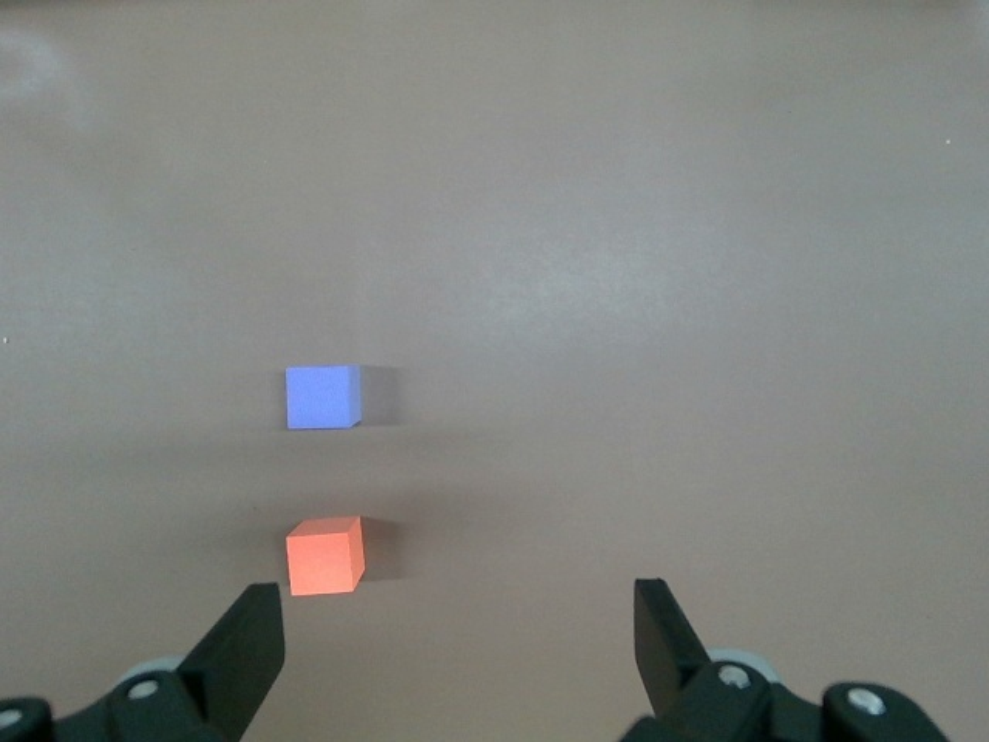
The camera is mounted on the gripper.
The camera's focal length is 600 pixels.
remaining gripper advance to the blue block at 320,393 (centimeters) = 41.8
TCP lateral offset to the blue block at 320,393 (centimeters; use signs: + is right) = -15.7
